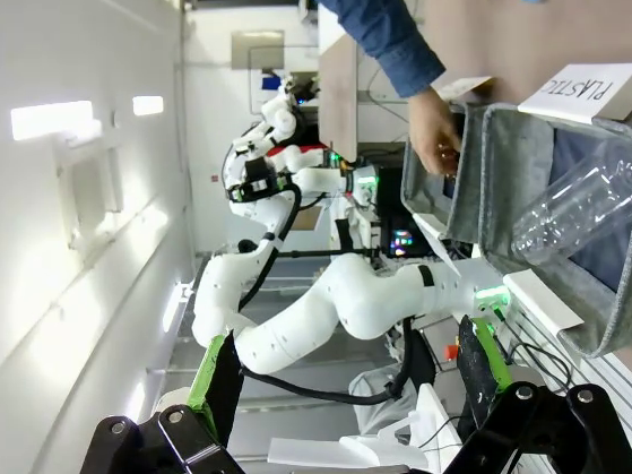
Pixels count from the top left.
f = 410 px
Q: Between pixel <630, 268> and pixel <299, 347>, which is further from where the shot was taken?
A: Pixel <299, 347>
Q: the depth at pixel <93, 62>? I need it in meters.
A: 2.70 metres
Q: Tell me the depth offset from pixel <604, 238> to pixel <75, 449>. I need it in meters.
A: 1.61 metres
Q: I need the actual distance from pixel <75, 449> to pixel <299, 347>, not the on-screen one. I need it in meters.
A: 2.16 metres
Q: Tell me the distance from the viewpoint to pixel <184, 237>. I need it in meters.
A: 5.35 metres
Q: how far away is pixel <630, 268> from pixel <604, 238>
I need it in meters.
A: 0.15 metres
